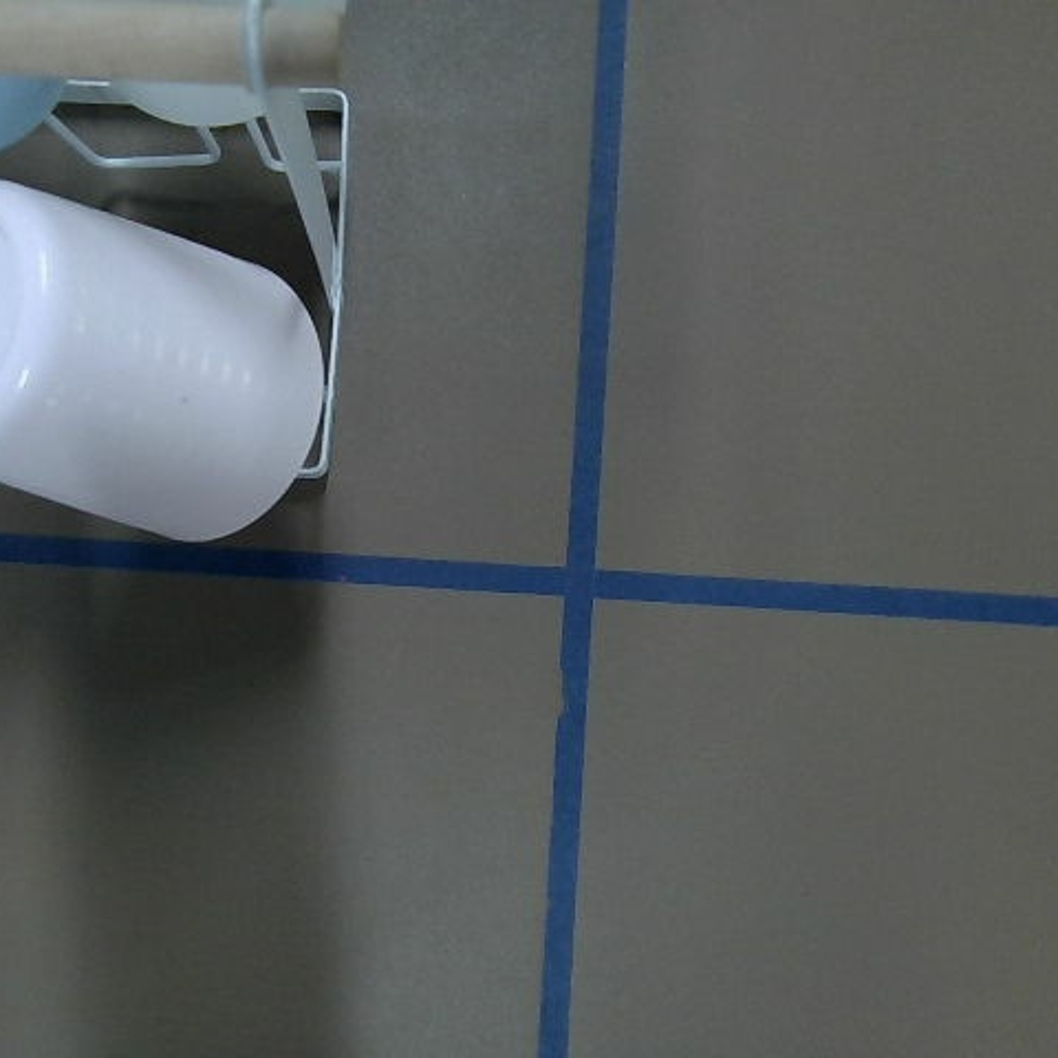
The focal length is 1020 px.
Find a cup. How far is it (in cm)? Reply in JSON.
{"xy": [65, 351], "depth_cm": 19.6}
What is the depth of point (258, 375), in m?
0.234
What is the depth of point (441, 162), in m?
0.357
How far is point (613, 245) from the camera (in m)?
0.354
